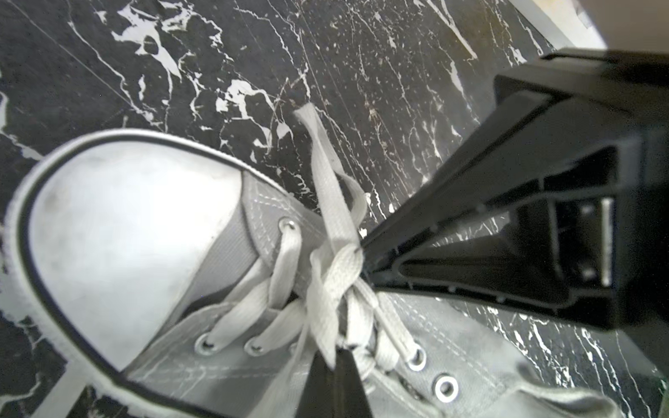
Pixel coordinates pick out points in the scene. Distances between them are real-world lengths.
Q1. Give an estimate of the distance between the spot at pixel column 183, row 390 and the spot at pixel column 366, row 109. Use a full sentence.
A1. distance from the spot at pixel column 183, row 390 to the spot at pixel column 366, row 109 is roughly 171 millimeters

Q2. I'm checking: the knot further than 50 millimeters from the camera? Not visible? Then just say "N/A".
A2. Yes

Q3. From the viewpoint of this shot, is the spot at pixel column 293, row 140 under 110 millimeters away?
A3. No

